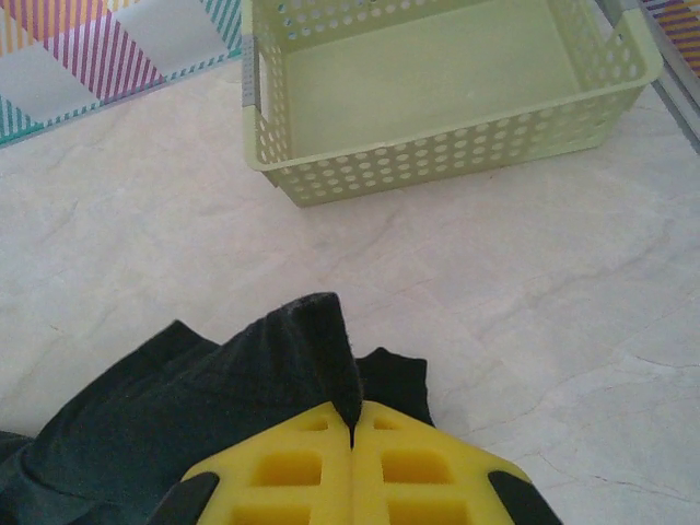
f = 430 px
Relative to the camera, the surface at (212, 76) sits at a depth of 48.3 centimeters.
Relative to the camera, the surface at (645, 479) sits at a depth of 27.4 centimeters.
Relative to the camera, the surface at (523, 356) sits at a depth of 31.4 centimeters.
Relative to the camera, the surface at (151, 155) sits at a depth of 46.3 centimeters.
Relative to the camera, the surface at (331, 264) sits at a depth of 37.3 centimeters.
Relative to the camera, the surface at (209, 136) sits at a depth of 45.4 centimeters.
